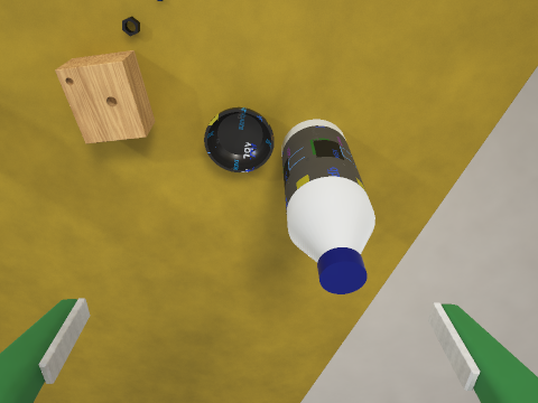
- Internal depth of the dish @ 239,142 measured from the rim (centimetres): 1.7
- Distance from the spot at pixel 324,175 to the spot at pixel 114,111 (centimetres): 18.8
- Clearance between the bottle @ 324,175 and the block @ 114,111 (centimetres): 12.7
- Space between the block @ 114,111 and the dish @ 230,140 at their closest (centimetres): 5.0
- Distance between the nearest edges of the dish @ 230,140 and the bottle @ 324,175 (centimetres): 1.0
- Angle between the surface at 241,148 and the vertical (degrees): 90
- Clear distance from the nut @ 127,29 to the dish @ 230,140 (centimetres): 9.4
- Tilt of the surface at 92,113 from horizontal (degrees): 0
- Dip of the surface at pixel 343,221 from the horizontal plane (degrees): 61
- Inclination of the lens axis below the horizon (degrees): 55
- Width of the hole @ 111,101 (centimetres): 0.9
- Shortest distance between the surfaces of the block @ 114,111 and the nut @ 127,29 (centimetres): 1.3
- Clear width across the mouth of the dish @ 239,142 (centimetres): 6.1
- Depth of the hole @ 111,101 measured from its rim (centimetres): 0.7
